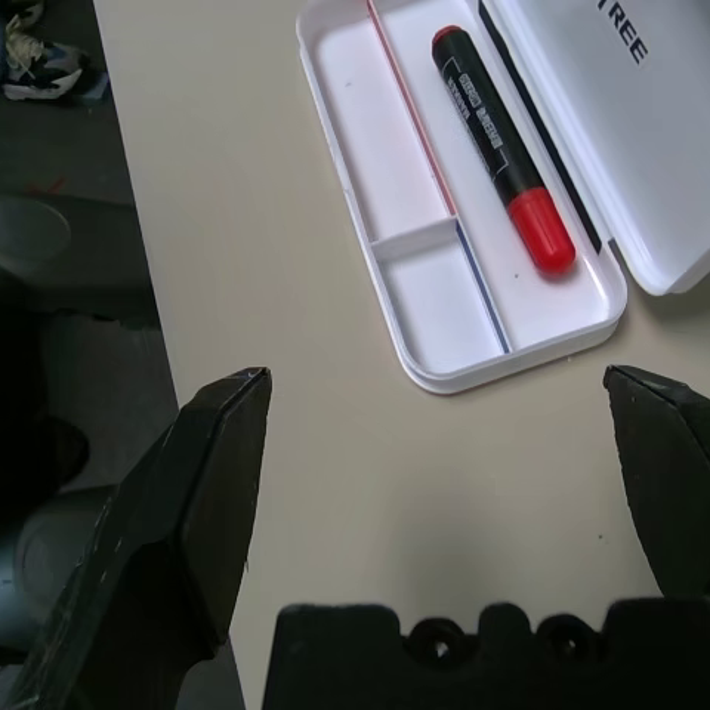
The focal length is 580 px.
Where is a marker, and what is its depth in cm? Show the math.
Position in the image: (502, 151)
Edge pixels: (483, 160), (521, 141)
Apparent size = √((521 - 483)² + (160 - 141)²) = 42 px
True size ≈ 1.7 cm
Distance = focal length · true size / apparent size = 580 · 1.7 / 42 = 23.5 cm
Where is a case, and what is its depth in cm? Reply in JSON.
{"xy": [670, 117], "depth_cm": 17.9}
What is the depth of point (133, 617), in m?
0.071
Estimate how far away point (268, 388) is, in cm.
12.2
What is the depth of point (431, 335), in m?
0.223
